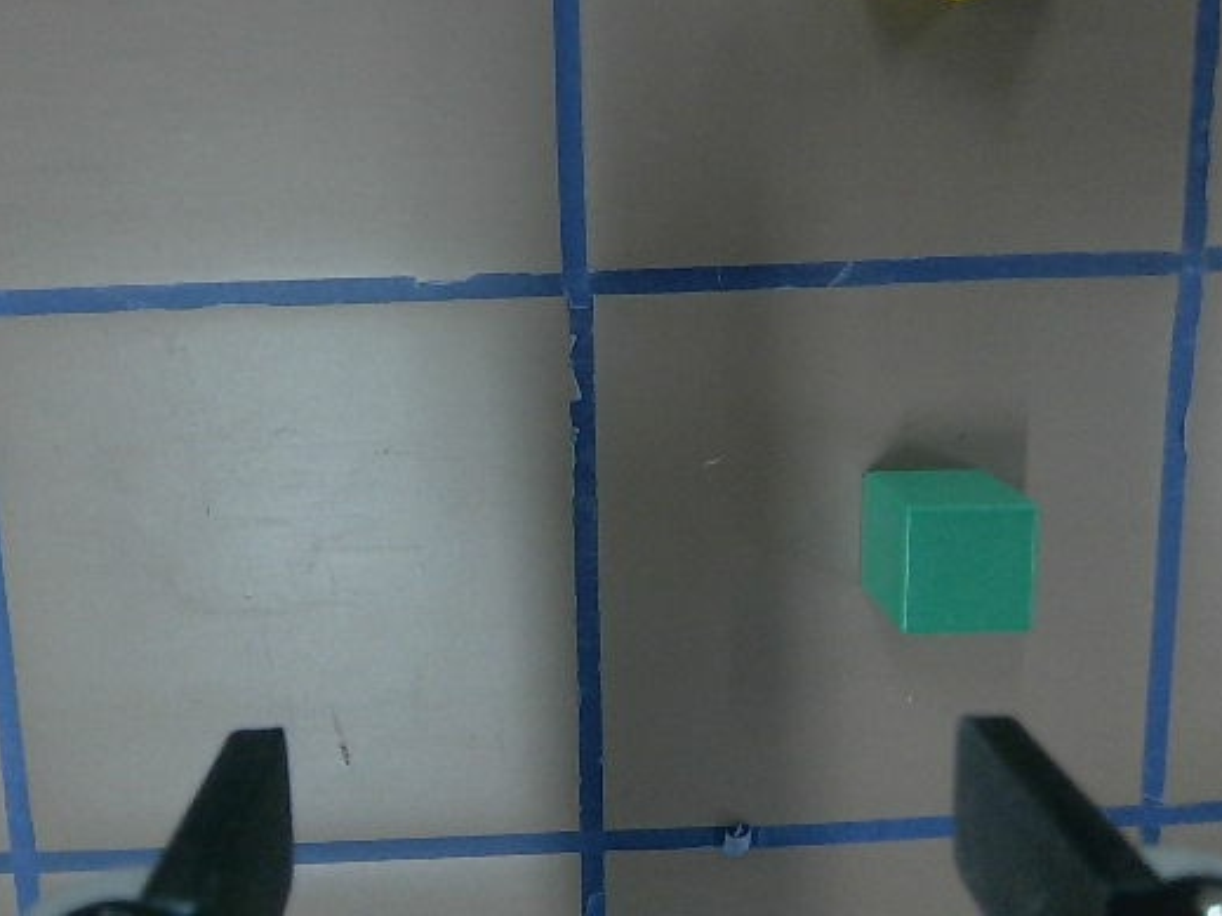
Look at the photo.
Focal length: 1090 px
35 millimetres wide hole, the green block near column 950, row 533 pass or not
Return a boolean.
false
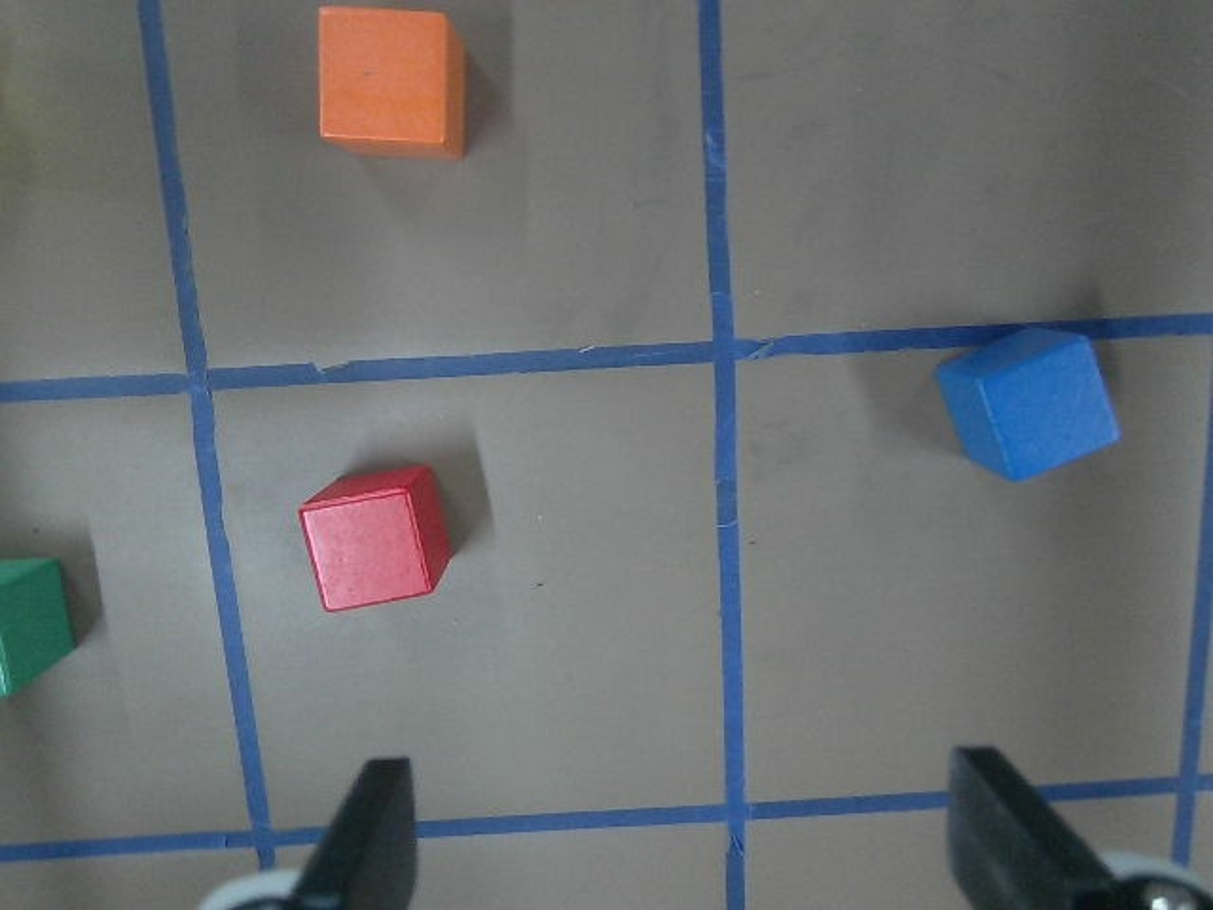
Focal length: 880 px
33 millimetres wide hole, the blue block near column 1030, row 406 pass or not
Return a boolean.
false
